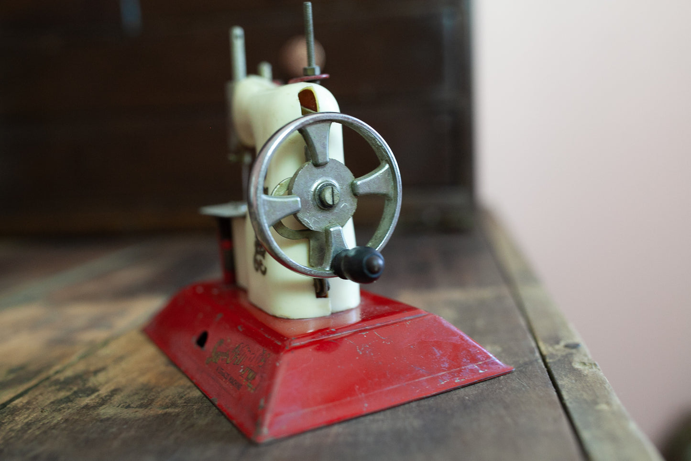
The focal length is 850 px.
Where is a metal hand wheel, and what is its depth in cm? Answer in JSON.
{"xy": [324, 201], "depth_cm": 31.2}
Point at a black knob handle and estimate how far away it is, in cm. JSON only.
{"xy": [358, 264], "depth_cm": 30.0}
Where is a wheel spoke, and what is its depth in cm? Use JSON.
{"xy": [317, 142], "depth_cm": 31.0}
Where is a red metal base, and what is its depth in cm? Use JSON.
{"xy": [313, 359], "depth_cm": 30.3}
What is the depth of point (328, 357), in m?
0.305
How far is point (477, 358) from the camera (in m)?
0.326
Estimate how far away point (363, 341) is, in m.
0.314
